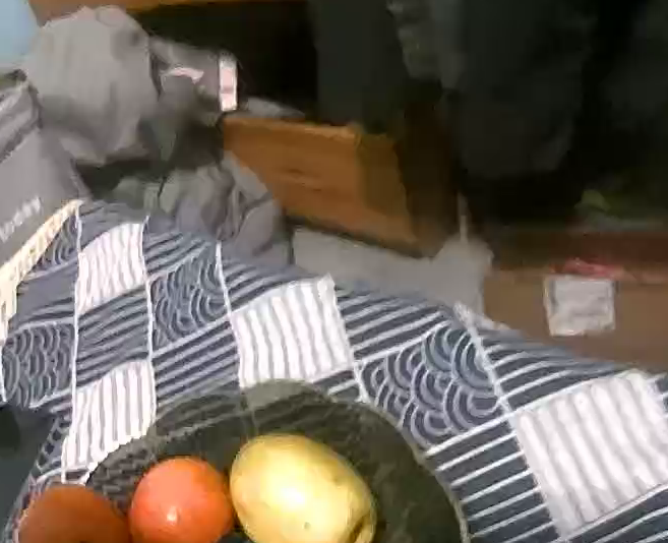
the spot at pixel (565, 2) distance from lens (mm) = 439
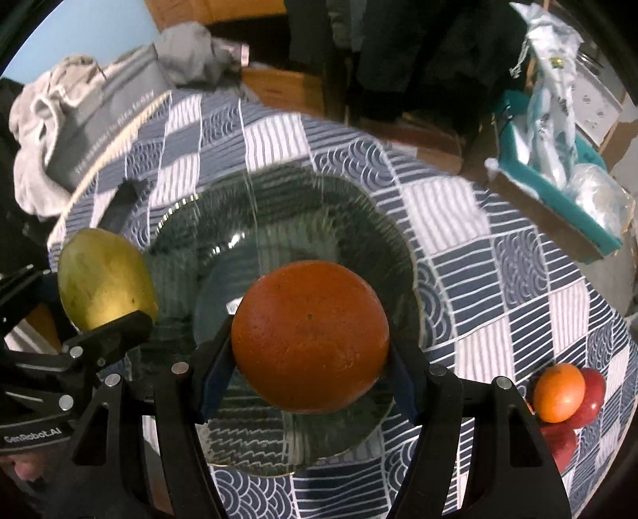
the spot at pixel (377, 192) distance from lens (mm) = 219
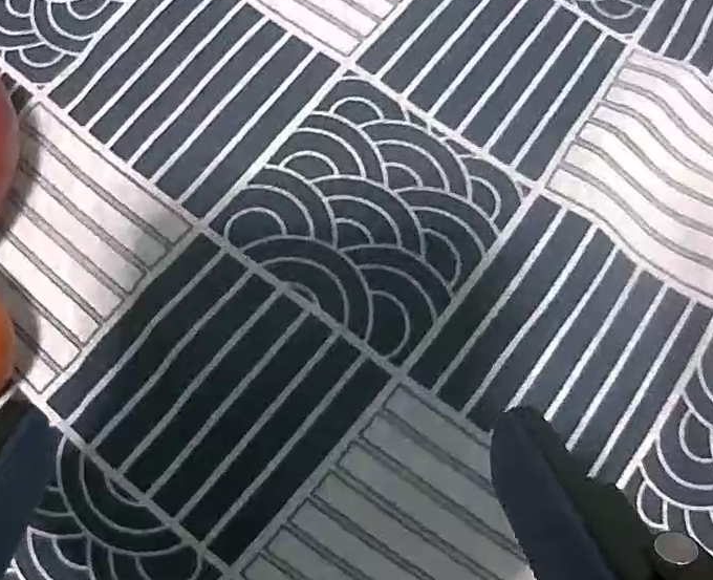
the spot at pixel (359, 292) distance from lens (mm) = 187
